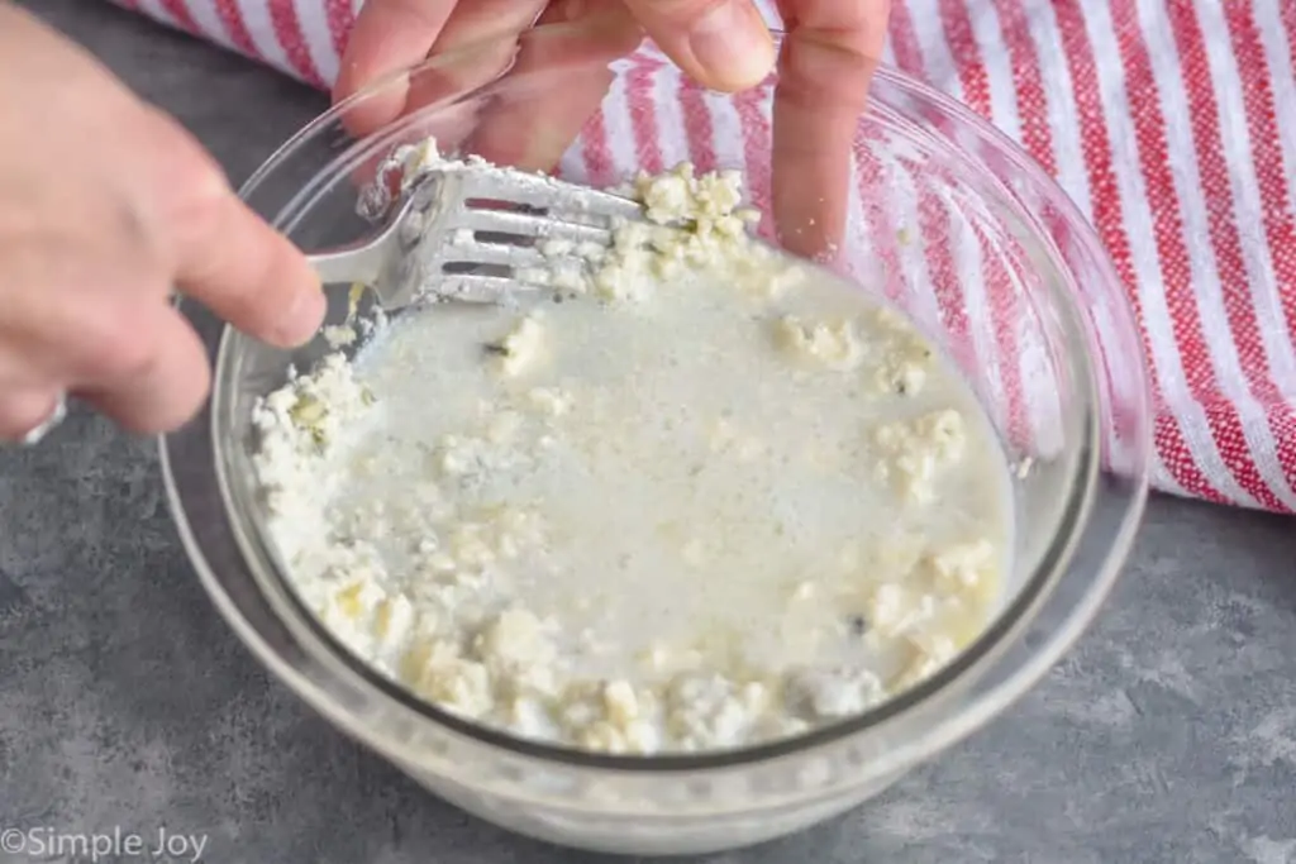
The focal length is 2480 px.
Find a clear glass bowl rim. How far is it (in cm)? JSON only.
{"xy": [749, 753], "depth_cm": 43.5}
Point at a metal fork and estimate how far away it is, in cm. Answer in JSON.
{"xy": [475, 235], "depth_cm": 55.1}
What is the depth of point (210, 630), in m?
0.541
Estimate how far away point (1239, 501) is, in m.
0.559
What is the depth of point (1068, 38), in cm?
60.4
